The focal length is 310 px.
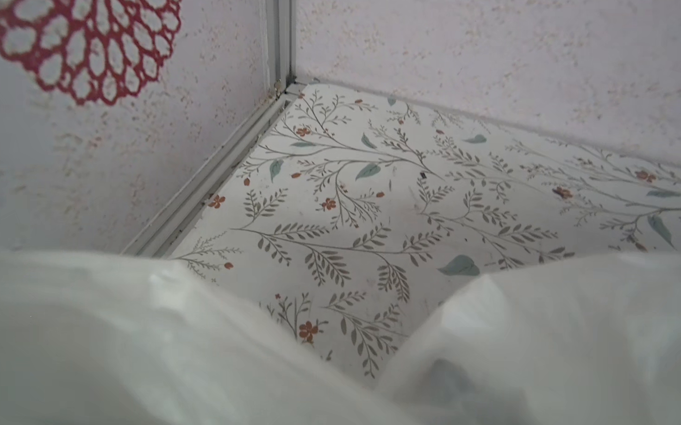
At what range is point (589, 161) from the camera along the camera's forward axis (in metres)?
0.37

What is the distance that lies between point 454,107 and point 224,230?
13.42 inches

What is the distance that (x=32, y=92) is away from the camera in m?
0.17

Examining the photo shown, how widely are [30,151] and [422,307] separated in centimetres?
29.7

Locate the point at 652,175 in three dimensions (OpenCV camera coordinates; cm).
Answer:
(29.8, -3.5, 36.3)

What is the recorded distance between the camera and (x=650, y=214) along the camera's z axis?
0.33 meters

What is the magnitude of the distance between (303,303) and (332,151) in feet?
0.56

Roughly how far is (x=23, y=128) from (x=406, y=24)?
0.40 metres

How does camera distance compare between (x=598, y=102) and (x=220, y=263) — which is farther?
(x=598, y=102)

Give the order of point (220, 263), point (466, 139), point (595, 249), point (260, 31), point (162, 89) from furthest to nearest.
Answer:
point (260, 31)
point (466, 139)
point (595, 249)
point (162, 89)
point (220, 263)

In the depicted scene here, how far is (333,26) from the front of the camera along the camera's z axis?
419 millimetres

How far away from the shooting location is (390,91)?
45.4 cm

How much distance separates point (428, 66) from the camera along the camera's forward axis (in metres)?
0.42

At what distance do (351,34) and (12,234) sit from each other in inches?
16.33

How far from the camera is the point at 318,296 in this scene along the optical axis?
0.781 feet

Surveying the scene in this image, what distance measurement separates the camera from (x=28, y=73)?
0.17 meters

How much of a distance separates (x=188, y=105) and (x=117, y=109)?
87mm

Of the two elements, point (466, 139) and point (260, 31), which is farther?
point (260, 31)

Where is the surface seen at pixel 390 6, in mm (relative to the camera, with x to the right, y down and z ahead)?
(57, -234, 385)

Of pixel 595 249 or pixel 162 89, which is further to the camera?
pixel 595 249

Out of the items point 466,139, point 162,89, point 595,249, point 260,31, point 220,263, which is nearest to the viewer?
point 220,263

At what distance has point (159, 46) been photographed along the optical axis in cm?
25.6

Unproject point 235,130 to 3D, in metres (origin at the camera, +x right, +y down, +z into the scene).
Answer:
(-0.147, -0.107, 0.410)
